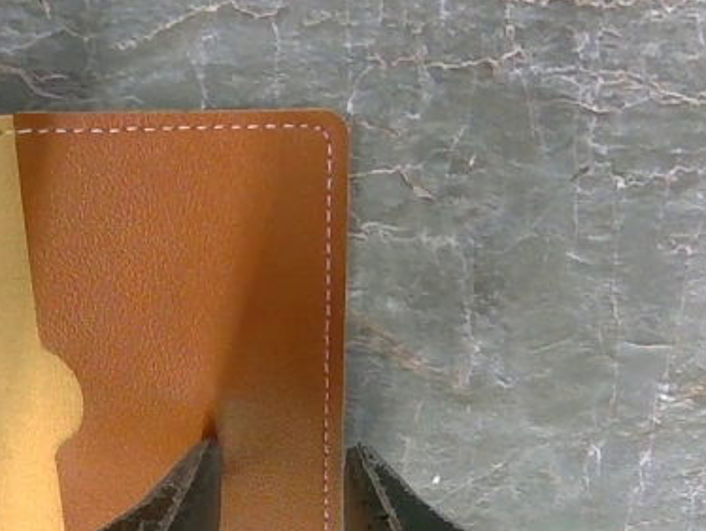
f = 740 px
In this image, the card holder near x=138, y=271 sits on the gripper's left.
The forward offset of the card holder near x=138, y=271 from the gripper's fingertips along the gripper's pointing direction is 2.4 centimeters.
